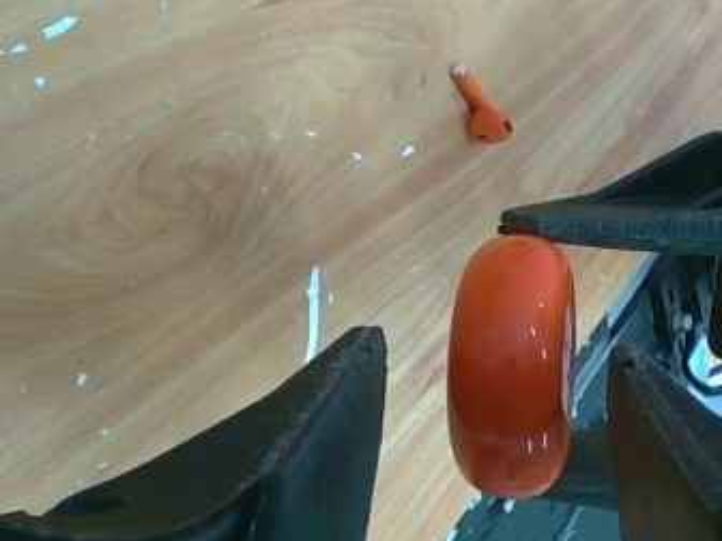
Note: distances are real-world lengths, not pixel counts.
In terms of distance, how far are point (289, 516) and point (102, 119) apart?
0.468 ft

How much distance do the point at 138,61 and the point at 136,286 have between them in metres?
0.05

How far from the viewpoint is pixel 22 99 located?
7.44 inches

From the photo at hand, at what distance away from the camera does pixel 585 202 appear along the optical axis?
0.18 meters

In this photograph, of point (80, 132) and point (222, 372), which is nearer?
point (80, 132)

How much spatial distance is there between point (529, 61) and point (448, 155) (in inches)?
2.89

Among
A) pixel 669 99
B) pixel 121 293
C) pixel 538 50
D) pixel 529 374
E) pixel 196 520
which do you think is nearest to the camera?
pixel 196 520

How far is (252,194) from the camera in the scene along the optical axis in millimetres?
238

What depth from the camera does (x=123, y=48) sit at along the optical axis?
206 millimetres

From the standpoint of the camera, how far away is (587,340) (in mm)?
400

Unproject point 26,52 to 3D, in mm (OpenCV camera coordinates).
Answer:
(-70, -47, 189)

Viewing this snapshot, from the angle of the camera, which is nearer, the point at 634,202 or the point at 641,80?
the point at 634,202

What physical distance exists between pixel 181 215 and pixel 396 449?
118 mm

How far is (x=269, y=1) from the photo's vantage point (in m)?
0.24

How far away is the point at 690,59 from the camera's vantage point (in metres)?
0.50

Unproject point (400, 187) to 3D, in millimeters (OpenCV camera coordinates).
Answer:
(14, -28, 287)

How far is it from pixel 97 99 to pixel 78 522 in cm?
15.1

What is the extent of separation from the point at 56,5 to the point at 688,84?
40.9cm

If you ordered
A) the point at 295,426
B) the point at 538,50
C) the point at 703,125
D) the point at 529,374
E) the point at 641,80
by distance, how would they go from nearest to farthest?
1. the point at 295,426
2. the point at 529,374
3. the point at 538,50
4. the point at 641,80
5. the point at 703,125

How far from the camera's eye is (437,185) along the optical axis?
0.991 ft

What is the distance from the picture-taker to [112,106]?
20.5 cm

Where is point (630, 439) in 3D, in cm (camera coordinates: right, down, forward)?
(3.6, 2.2, 10.7)

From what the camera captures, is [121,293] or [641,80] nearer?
[121,293]
